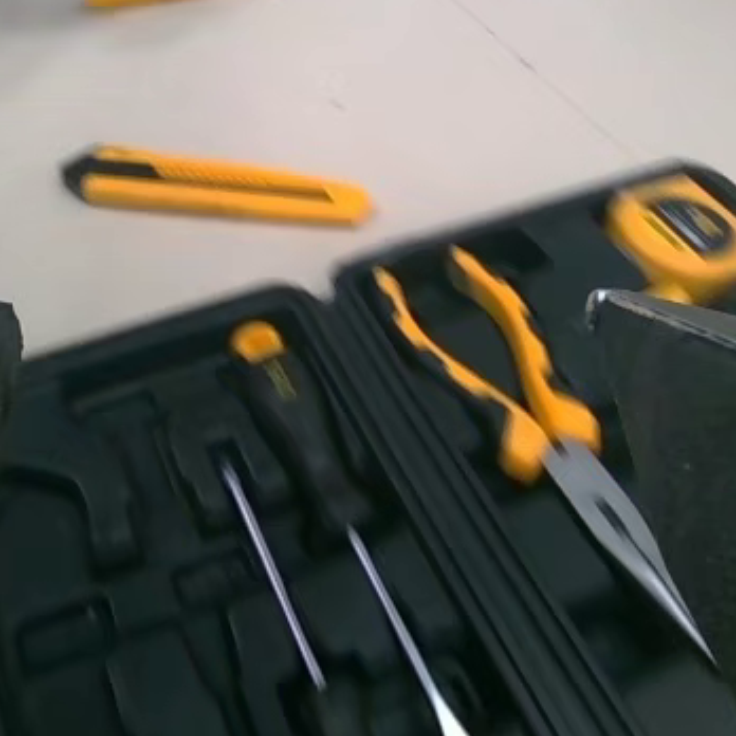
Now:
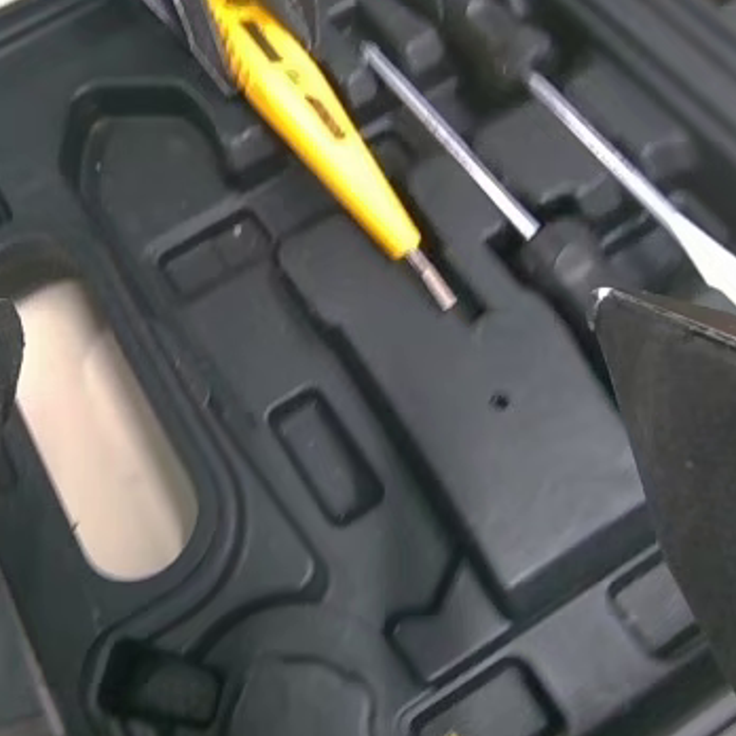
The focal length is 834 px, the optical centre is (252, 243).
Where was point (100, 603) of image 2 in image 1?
out of view
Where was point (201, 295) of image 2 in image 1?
[41, 674]
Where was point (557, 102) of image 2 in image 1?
[365, 561]
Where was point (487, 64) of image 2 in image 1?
[319, 512]
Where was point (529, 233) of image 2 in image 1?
[319, 683]
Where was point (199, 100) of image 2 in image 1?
[85, 495]
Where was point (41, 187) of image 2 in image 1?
out of view
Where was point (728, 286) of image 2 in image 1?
out of view
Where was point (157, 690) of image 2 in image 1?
out of view
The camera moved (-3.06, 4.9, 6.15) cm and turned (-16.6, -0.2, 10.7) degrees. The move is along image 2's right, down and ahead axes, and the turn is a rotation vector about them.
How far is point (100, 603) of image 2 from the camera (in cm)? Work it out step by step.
Match in image 1: out of view, so can't triangulate
Depth ≈ 16.1 cm
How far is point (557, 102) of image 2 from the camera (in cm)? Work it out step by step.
Match in image 1: (365, 561)
Lens distortion: small
With the camera's turn undone = (365, 561) rotated by (16.6, 0.2, -10.7) degrees = (393, 282)
Shift in y = 282 - 102 = 180 px
Pixels from centre = 282 - 243 = 39 px
Depth = (focal length * move down - pixels from centre * move ahead) / shift = (834 * 4.9 - 39 * 6.15) / 180 = (4086.6 - 239.85) / 180 = 3846.75 / 180 = 21.4 cm
